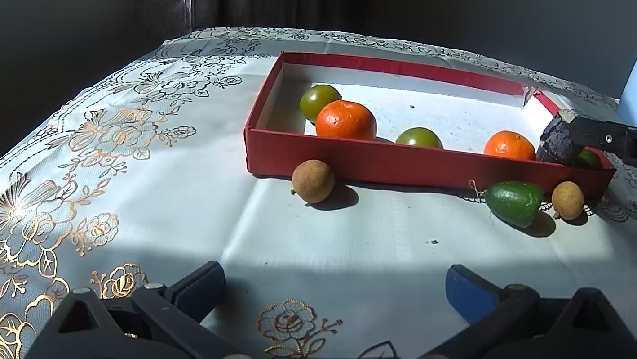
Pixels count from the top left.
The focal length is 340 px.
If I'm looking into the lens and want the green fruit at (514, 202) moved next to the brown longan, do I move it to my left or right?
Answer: Right
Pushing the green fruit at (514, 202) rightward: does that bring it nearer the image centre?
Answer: No
